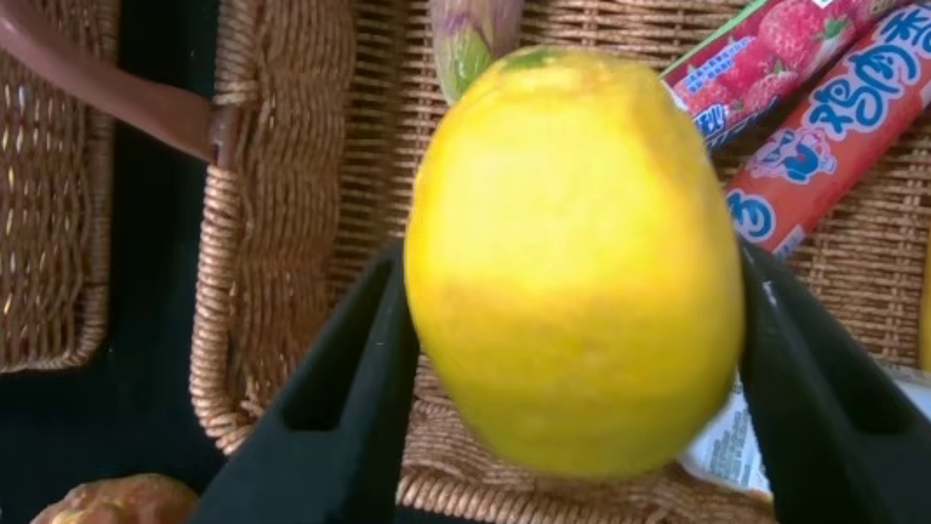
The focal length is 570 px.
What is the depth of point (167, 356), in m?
0.239
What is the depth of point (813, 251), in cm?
19.6
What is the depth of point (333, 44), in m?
0.194
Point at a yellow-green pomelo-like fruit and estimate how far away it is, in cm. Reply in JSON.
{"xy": [571, 260], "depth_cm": 8.8}
